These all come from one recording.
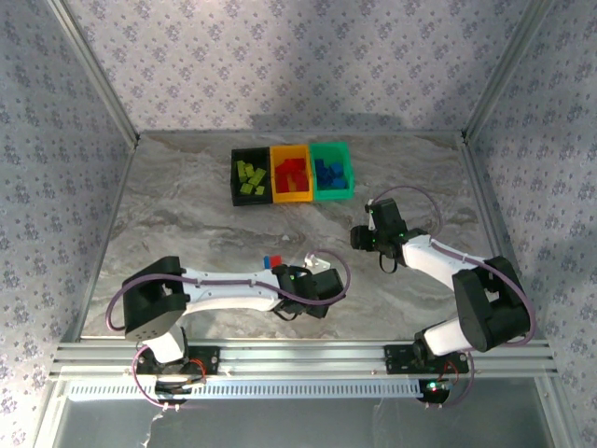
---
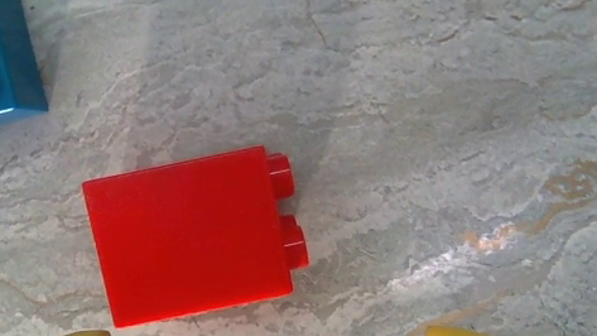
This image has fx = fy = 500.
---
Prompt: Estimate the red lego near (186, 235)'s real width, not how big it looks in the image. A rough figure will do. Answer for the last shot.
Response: ~43 mm

